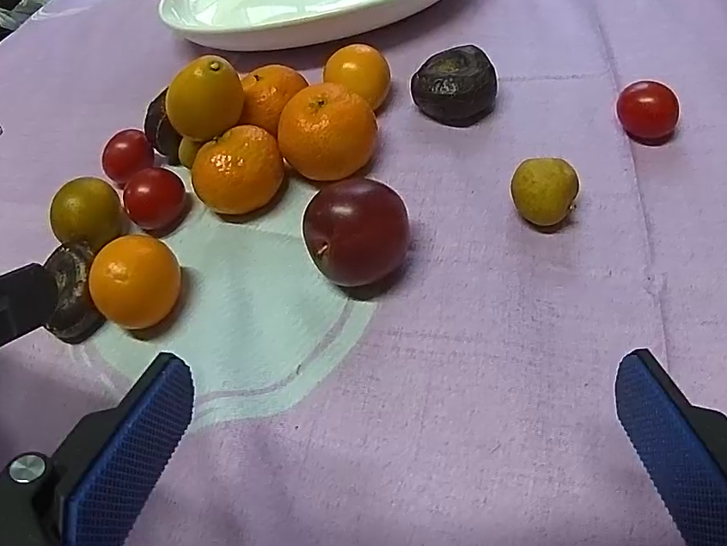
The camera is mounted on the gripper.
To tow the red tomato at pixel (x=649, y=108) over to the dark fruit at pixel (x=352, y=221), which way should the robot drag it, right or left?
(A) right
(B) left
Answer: B
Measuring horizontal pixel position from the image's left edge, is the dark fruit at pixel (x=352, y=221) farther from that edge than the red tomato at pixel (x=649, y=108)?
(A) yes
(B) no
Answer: B
